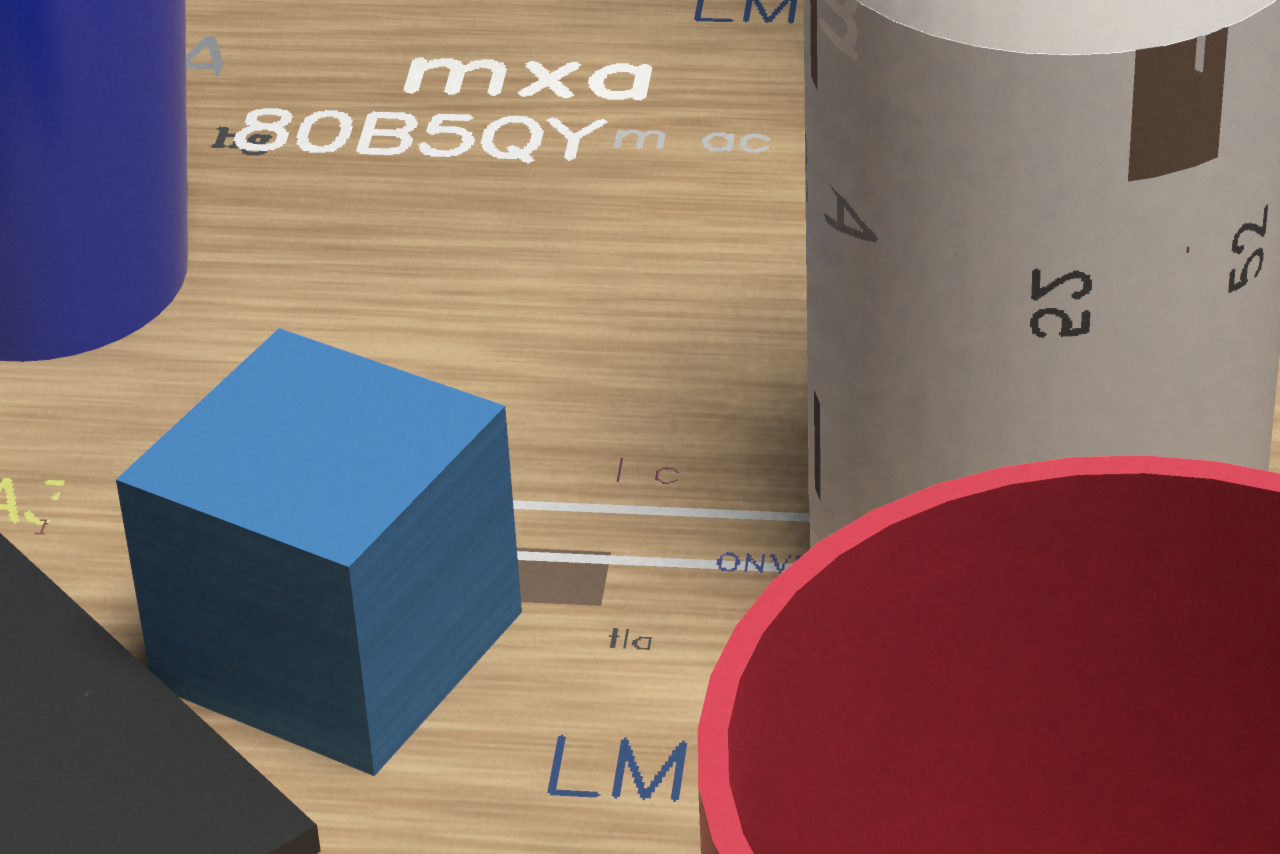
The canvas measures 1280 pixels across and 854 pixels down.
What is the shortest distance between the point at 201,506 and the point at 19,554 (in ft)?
0.189

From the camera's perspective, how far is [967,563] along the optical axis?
372 mm

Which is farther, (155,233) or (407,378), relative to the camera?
(155,233)

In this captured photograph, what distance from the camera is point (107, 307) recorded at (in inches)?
22.16

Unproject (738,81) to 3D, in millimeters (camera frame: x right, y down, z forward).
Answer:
(18, -62, 622)

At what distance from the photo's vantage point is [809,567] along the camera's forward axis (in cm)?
35.8

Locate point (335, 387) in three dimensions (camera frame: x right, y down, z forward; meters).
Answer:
(-0.044, -0.006, 0.493)

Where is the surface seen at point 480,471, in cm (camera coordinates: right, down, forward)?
(-2.3, 0.6, 48.7)

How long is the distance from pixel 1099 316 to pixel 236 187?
0.207 metres

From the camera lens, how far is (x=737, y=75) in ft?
2.047

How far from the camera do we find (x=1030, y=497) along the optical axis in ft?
1.210

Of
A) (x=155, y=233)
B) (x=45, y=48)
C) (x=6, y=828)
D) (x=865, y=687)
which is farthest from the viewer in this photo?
(x=155, y=233)

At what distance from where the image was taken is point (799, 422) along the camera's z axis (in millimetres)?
545

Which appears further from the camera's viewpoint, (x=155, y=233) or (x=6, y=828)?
(x=155, y=233)

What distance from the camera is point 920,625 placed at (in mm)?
374

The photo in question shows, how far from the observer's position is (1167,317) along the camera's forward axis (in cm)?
44.6

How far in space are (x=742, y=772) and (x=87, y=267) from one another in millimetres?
233

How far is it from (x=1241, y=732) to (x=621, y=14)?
11.28 inches

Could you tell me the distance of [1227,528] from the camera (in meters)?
0.370

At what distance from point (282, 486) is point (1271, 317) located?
137 mm

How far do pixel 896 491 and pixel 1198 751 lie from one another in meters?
0.090

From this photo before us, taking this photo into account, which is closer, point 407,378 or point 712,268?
point 407,378

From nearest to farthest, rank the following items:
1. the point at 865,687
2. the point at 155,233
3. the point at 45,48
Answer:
the point at 865,687 < the point at 45,48 < the point at 155,233
